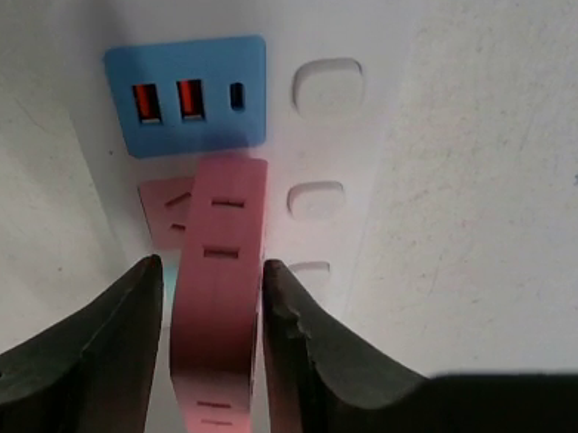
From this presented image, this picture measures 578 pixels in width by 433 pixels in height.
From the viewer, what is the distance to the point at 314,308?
0.108 metres

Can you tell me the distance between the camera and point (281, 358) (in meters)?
0.085

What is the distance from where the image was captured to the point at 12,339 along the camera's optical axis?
267mm

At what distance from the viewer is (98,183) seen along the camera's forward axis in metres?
0.147

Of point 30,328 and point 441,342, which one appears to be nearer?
point 30,328

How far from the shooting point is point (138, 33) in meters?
0.113

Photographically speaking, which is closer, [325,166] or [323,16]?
[323,16]

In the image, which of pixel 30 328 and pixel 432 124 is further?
pixel 30 328

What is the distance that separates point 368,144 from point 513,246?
14.6 cm

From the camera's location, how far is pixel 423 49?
0.168 meters

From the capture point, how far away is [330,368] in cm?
8.0

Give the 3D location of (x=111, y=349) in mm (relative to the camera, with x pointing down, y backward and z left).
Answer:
(21, -91, 28)

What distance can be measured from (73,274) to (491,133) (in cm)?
16.8

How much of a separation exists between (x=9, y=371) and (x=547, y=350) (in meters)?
0.378

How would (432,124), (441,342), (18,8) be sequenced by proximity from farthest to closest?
(441,342) > (432,124) > (18,8)

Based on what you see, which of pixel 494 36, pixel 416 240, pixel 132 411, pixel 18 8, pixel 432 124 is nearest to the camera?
pixel 132 411

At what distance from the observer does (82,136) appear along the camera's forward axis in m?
0.133

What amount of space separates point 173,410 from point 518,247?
0.554 ft

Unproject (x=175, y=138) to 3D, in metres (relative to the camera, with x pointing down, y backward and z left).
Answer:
(-0.019, -0.137, 0.027)

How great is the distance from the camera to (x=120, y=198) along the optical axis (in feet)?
0.501

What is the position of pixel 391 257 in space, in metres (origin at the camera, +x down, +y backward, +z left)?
(0.018, -0.260, -0.044)

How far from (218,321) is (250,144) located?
47 millimetres
